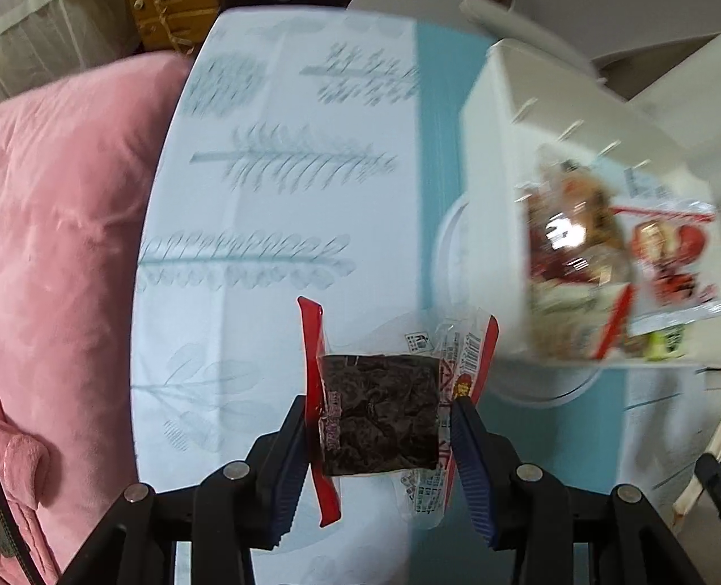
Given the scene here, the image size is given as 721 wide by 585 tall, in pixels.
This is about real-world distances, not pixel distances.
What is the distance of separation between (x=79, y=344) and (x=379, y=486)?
1.233ft

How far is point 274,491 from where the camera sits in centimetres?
6.5

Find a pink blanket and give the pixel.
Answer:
[51,218]

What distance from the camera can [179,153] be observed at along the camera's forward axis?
0.784ft

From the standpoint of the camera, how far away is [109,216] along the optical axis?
35.8 centimetres

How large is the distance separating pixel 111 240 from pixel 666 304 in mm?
587

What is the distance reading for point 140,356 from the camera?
8.23 inches

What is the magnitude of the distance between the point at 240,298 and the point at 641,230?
0.994 feet

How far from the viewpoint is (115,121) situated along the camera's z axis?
0.354 metres

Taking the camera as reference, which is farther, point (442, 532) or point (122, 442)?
point (122, 442)

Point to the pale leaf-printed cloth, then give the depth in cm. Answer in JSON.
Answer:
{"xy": [267, 206], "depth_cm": 24.2}

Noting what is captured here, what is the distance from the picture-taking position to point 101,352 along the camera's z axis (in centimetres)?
34.2

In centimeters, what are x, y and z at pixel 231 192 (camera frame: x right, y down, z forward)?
(-9.5, -7.5, 24.0)

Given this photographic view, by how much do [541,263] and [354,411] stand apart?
0.573 ft

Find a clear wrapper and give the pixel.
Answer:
(377,415)

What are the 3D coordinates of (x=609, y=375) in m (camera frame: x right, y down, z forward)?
(0.236, 0.075, 0.265)

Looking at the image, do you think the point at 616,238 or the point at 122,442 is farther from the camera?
the point at 122,442

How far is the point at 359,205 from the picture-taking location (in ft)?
0.830

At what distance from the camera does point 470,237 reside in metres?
0.250

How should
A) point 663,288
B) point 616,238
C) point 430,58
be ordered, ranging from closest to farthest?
point 663,288 < point 616,238 < point 430,58
